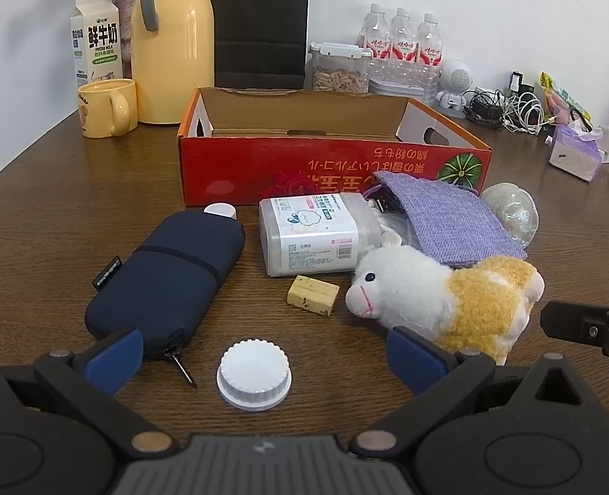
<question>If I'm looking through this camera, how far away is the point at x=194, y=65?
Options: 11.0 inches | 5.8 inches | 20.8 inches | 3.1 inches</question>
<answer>20.8 inches</answer>
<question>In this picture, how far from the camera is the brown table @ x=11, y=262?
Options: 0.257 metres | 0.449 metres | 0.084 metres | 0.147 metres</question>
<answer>0.257 metres</answer>
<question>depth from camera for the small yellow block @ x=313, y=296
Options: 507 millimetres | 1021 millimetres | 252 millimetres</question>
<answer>252 millimetres</answer>
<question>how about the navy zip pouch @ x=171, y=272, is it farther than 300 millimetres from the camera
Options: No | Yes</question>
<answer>No</answer>
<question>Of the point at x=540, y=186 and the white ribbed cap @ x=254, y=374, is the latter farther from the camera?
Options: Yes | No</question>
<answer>No</answer>
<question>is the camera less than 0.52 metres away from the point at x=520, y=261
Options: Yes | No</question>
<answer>Yes</answer>
